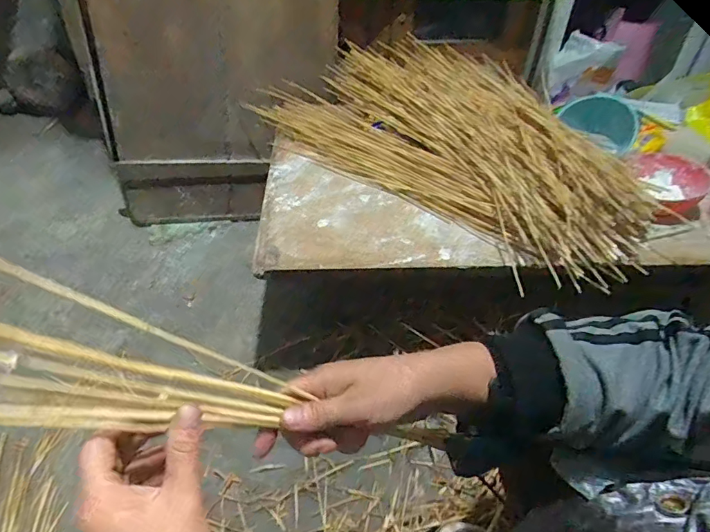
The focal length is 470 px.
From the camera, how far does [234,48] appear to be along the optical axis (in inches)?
47.63

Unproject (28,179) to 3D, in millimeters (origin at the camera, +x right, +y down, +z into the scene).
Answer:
(-891, -237, 1297)

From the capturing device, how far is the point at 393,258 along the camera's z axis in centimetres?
80.8

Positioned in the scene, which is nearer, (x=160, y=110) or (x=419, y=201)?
(x=419, y=201)

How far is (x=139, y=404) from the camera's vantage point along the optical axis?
11.64 inches

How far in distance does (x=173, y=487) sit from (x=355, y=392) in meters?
0.131

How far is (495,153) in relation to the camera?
0.875 m

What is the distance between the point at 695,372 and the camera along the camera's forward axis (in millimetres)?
346

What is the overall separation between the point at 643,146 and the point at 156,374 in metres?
1.183

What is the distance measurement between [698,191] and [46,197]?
61.84 inches

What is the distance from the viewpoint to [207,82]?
3.887 ft

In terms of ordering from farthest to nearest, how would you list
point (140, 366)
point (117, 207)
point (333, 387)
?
point (117, 207), point (333, 387), point (140, 366)

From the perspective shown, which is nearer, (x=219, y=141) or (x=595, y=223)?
(x=595, y=223)

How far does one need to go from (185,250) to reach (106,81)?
0.466 meters

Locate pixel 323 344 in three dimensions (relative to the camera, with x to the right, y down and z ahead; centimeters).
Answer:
(-6.6, 16.5, 99.9)

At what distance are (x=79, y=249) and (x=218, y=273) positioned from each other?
355 millimetres

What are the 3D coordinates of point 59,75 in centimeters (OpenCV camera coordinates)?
(-113.7, -73.2, 182.5)

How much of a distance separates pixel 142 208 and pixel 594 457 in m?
1.288

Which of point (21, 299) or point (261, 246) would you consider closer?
point (261, 246)

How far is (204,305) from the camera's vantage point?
95.1 centimetres

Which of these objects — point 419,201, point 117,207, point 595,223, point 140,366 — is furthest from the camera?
point 117,207

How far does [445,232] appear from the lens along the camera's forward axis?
870 mm

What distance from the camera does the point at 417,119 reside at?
3.307 ft
